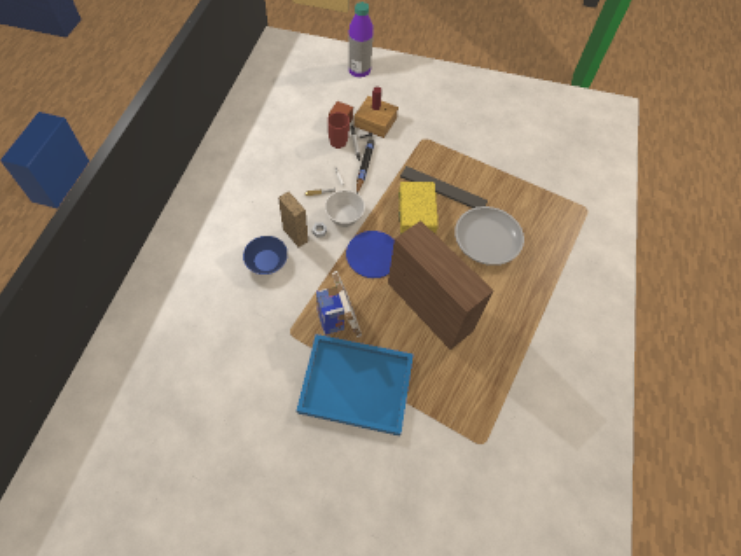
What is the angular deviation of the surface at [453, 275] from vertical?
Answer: Approx. 90 deg.
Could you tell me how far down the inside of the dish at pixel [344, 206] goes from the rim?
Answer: Approx. 3.0 cm.
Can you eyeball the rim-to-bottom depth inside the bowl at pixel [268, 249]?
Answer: Approx. 2.2 cm.
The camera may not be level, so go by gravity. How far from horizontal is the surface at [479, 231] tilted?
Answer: Approx. 0 deg.
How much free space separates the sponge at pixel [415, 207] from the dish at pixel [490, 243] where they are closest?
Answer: Approx. 3.5 cm.
